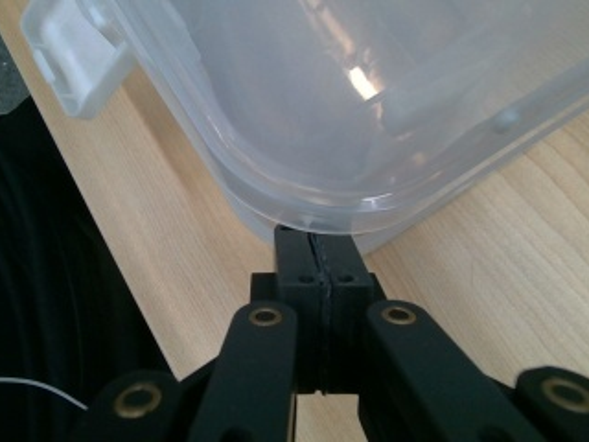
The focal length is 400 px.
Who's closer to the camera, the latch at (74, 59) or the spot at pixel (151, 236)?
The latch at (74, 59).
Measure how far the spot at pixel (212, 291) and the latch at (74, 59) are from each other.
Roughly 13.8cm.
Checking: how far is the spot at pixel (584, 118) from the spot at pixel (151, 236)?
Roughly 25.8cm.
